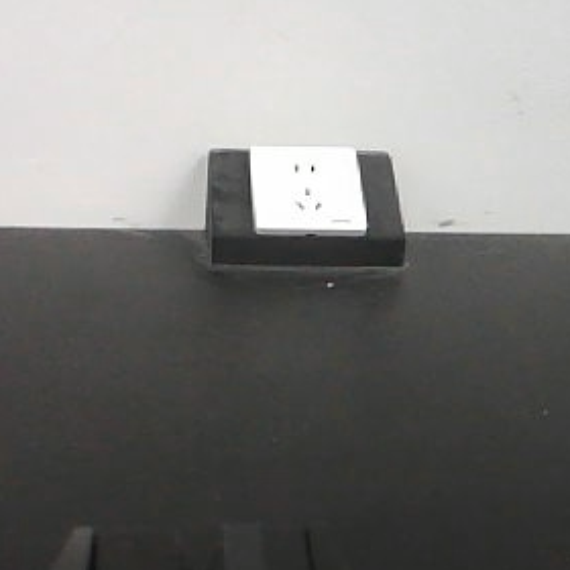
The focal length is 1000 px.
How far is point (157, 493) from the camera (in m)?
0.460
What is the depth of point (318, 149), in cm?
78.6
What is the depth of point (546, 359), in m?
0.610
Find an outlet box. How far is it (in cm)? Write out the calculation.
Position in the image: (308, 192)
Opposite edges: (253, 191), (361, 191)
Span in the image = 361 - 253 = 108 px
Physical span ≈ 8.3 cm
Distance from the camera = focal length × physical span / span in the image = 1000 × 8.3 / 108 = 76.9 cm
